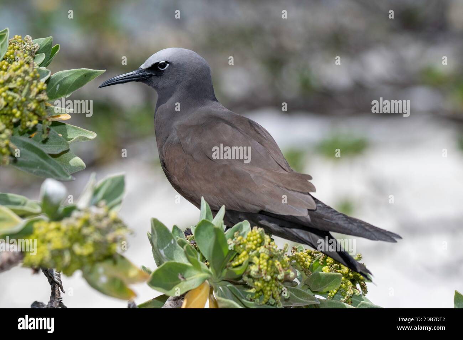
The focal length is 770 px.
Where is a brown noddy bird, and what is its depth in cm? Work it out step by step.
Location: (240, 175)
Endpoints: (134, 71), (368, 272)
Apparent size = √((368 - 134)² + (272 - 71)²) = 308 px
Real size ≈ 31.0 cm
Depth = focal length · real size / apparent size = 770 · 31.0 / 308 = 77.5 cm
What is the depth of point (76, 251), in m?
0.492
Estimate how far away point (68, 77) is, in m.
0.611
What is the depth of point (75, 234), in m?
0.496
